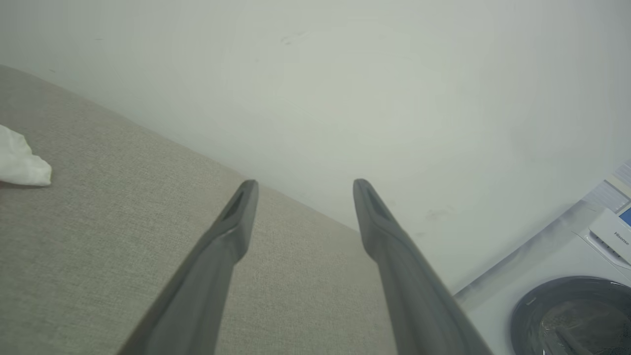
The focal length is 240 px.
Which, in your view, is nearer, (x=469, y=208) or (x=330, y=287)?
(x=330, y=287)

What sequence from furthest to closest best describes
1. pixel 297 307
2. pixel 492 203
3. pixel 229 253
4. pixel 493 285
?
pixel 493 285
pixel 492 203
pixel 297 307
pixel 229 253

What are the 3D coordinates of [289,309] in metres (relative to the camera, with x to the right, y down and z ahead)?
(-0.028, 0.165, 0.278)

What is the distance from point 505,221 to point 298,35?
39.80 inches

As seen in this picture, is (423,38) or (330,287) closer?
(330,287)

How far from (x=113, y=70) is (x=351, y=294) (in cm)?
63.3

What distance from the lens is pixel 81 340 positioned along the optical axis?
0.155 m

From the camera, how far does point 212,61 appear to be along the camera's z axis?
507 mm

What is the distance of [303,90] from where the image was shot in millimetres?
567

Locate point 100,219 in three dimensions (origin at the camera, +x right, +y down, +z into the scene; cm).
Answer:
(-20.7, 4.9, 22.7)

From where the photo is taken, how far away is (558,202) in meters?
0.914

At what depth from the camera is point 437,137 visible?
0.686m

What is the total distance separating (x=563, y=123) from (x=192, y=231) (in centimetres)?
107.8

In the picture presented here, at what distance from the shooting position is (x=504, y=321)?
1.013 m

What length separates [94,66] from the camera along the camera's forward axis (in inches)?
18.73

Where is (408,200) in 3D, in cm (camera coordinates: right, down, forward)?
(31.2, 10.1, 78.1)

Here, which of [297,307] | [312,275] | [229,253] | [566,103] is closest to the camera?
[229,253]

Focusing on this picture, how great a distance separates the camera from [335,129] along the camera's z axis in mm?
625

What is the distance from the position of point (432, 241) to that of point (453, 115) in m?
0.488

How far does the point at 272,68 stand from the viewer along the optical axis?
53.2 centimetres

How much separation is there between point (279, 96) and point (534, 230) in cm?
117.4

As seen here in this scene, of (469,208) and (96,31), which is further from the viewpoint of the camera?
(469,208)

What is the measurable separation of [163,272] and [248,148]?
41.5cm
